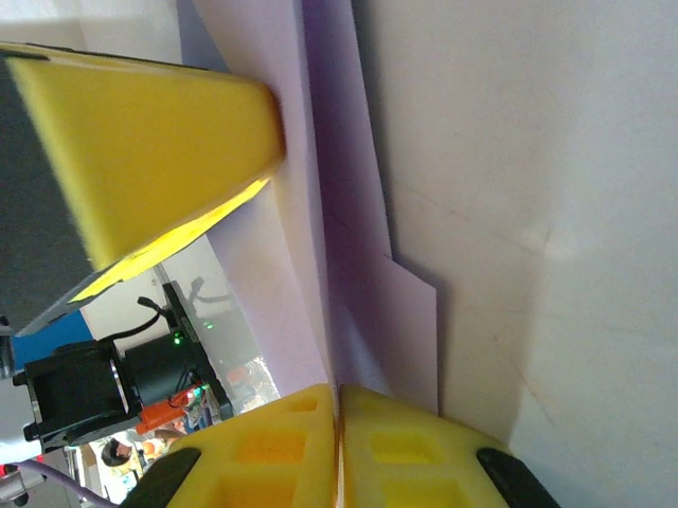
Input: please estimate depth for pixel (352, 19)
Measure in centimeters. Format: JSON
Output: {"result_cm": 6.2}
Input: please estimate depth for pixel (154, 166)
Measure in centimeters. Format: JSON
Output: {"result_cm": 6.9}
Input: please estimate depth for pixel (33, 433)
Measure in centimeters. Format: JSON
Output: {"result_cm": 33.3}
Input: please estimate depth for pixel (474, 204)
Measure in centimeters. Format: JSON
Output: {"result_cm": 5.5}
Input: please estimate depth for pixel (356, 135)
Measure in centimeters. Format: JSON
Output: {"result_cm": 7.0}
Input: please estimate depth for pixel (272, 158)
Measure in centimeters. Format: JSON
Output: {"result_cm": 8.2}
